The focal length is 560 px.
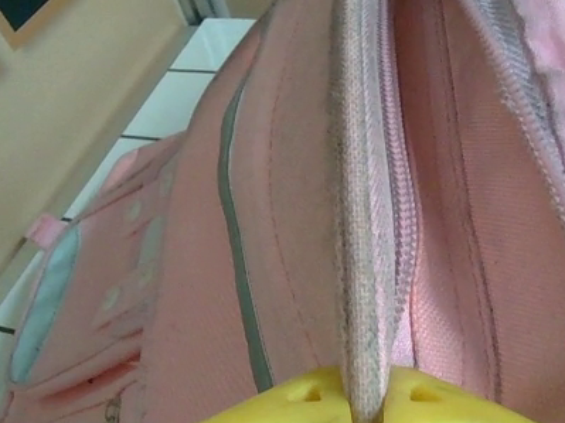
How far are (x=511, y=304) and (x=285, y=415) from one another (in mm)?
51

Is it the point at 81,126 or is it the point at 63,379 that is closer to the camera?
the point at 63,379

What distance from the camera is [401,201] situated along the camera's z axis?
9.9 cm

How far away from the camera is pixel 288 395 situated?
0.269 ft

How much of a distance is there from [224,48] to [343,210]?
54.2 cm

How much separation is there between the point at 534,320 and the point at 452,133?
0.043m

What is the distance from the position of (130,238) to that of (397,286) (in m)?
0.340

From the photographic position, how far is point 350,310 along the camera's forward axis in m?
0.086

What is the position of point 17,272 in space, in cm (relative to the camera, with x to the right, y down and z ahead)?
(-20.6, 4.7, 46.4)

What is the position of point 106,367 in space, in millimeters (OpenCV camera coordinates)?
(-103, 92, 348)

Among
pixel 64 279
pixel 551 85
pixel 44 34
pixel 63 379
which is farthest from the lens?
pixel 44 34

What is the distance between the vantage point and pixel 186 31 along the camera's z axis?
65.9 cm

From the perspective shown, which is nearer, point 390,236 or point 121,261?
point 390,236

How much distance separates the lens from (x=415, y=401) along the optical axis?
78 mm

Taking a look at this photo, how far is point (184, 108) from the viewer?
552 mm

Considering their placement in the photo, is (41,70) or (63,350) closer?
(63,350)

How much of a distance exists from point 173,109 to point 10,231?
6.99 inches

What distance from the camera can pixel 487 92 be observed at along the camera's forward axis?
4.49 inches

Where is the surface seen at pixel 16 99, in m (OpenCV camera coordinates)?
(-0.220, -0.094, 0.488)

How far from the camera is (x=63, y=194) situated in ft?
1.691

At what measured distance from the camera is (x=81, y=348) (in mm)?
371

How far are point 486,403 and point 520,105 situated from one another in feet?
0.200

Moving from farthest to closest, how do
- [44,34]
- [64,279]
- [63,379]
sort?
[44,34] > [64,279] > [63,379]
